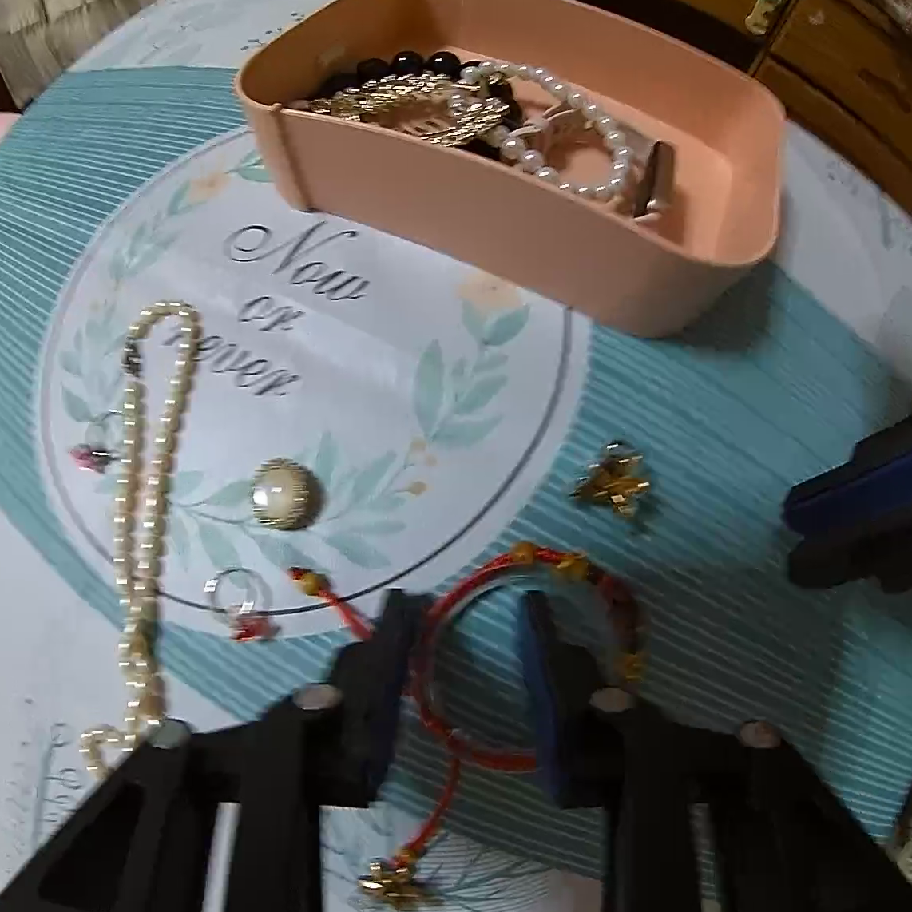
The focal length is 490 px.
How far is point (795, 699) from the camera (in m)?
0.138
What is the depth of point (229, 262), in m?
0.146
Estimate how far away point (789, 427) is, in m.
0.152
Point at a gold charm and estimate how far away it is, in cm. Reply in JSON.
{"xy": [396, 889], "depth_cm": 12.0}
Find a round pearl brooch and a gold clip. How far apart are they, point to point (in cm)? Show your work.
Round pearl brooch: pixel (286, 495), depth ≈ 13.4 cm
Gold clip: pixel (612, 485), depth ≈ 14.3 cm
Offset across the image ≈ 9.5 cm
Depth offset = 14.3 - 13.4 = 0.9 cm
Total distance = √(offset across the image² + depth offset²) = √(9.5² + 0.9²) = 9.5 cm
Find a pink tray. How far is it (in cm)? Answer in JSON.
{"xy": [699, 294], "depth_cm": 12.3}
